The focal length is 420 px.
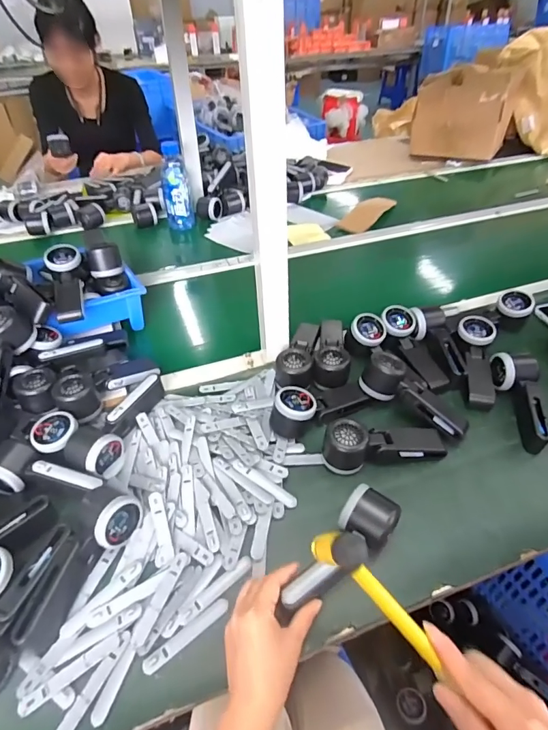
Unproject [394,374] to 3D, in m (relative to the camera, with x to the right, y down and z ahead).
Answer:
(0.177, 0.014, 0.612)

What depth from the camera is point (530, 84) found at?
1.50 metres

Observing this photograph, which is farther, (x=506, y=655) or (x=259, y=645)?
(x=506, y=655)

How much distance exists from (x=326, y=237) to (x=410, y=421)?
0.62 metres

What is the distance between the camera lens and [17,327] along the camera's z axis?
630mm

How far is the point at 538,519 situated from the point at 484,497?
6.1cm

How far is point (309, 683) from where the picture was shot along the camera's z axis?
614 millimetres

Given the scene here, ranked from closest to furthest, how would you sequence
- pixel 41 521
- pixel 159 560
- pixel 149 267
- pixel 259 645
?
1. pixel 259 645
2. pixel 159 560
3. pixel 41 521
4. pixel 149 267

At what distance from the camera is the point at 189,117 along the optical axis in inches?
41.43

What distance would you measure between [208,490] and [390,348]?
0.39 metres

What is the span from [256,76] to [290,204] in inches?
31.70

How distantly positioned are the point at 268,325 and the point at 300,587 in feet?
1.23

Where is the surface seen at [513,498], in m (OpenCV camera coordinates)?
(0.310, 0.172, 0.541)

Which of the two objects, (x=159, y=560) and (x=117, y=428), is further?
(x=117, y=428)

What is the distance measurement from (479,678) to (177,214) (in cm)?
107.8

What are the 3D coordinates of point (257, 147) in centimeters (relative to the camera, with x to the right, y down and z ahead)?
(-1.9, -25.2, 48.5)

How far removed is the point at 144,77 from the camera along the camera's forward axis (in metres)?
2.13

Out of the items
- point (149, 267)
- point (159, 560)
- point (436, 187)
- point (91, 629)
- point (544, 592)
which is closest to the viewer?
point (91, 629)

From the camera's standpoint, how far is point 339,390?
0.65 m

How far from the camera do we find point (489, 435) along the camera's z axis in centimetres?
59.9

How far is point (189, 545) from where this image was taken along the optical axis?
0.49 meters

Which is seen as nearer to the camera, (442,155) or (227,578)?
(227,578)

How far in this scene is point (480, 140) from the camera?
1.41 m
